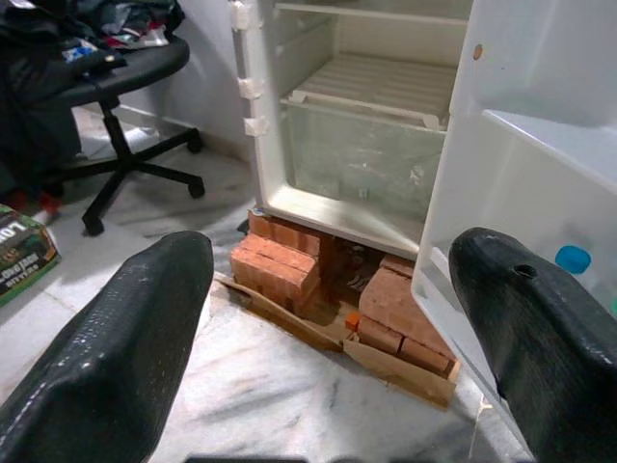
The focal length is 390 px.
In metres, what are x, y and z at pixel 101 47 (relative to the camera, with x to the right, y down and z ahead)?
(-0.529, -0.466, 0.984)

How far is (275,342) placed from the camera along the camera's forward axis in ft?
2.989

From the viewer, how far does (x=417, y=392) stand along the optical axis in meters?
0.804

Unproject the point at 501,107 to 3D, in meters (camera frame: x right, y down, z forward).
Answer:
(0.206, -0.134, 0.418)

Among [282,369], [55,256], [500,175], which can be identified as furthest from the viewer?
[55,256]

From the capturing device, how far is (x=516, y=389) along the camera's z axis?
0.074m

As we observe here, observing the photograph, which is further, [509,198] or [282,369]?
[282,369]

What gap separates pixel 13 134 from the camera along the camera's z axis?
0.959 metres

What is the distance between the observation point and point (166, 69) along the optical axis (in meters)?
1.059

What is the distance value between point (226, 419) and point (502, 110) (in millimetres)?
738

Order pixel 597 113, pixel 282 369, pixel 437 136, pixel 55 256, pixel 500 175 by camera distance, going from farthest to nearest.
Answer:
1. pixel 55 256
2. pixel 282 369
3. pixel 437 136
4. pixel 500 175
5. pixel 597 113

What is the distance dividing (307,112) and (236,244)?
1.630 feet

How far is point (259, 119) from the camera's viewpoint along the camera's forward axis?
2.558 ft

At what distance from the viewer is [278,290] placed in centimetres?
92.5

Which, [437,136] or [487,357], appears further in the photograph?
[437,136]

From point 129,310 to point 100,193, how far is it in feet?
4.382

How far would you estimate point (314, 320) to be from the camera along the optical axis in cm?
94.9

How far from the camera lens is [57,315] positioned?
98.9 centimetres

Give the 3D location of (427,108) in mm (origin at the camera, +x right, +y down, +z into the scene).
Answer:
(214, -225, 713)

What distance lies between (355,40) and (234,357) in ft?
2.564

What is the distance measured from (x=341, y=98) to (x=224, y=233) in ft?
1.971

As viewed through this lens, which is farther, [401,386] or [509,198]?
[401,386]

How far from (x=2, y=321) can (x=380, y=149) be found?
1018mm
